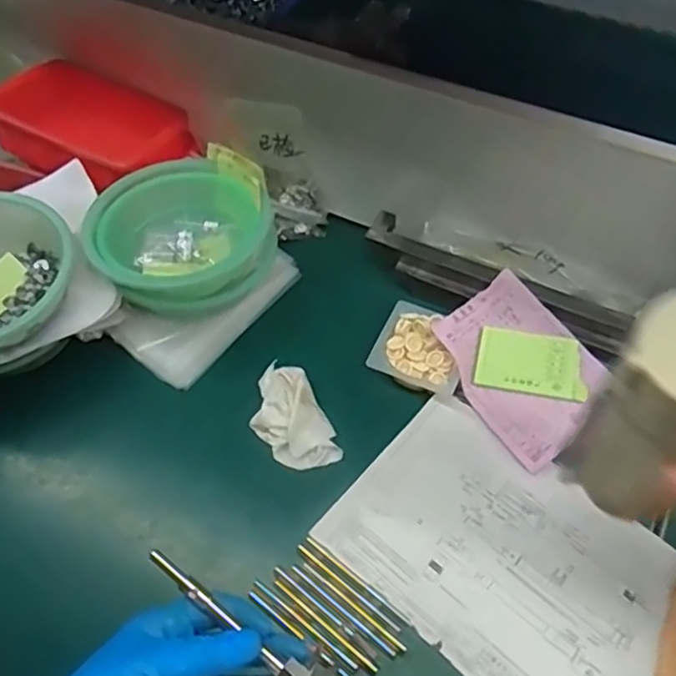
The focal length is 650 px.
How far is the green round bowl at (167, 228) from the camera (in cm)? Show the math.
Edges: (80, 237), (276, 237)
True span: about 21.0 cm
Span in pixels = 276 - 80 = 196 px
Distance = focal length * true span / span in pixels = 650 * 21.0 / 196 = 69.6 cm
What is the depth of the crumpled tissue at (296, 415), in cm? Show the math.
Edges: (273, 360), (326, 465)
True span: about 11.8 cm
Span in pixels = sqrt((326 - 273)^2 + (465 - 360)^2) = 118 px
Distance = focal length * true span / span in pixels = 650 * 11.8 / 118 = 65.0 cm
